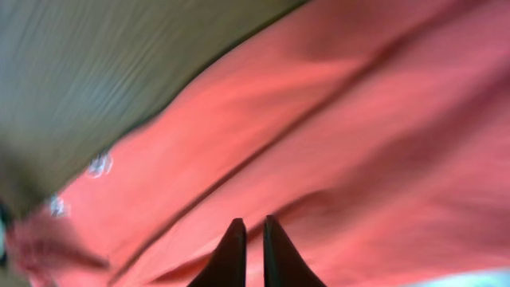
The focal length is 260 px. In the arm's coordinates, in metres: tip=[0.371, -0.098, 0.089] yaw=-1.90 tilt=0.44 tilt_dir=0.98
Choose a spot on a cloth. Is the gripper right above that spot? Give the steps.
Cloth: at (335, 131)
Going straight down, the gripper lands at: (312, 151)
Gap right in the image: about 0.014 m
Gap up in the image: about 0.017 m
Image right, in the arm's axes = (cos(yaw), sin(yaw)) = (cos(-1.90), sin(-1.90)) = (-0.323, -0.946)
Image up, in the arm's axes = (-sin(yaw), cos(yaw)) = (0.946, -0.323)
Move = gap right * image right + gap up * image up = 0.014 * (-0.323, -0.946) + 0.017 * (0.946, -0.323) = (0.012, -0.019) m
Goal = tip + move = (0.371, -0.098) + (0.012, -0.019) = (0.383, -0.117) m
Length of the move = sqrt(0.012^2 + (-0.019)^2) = 0.022 m
Lined up (within 0.02 m)? 0.022 >= 0.02, so no
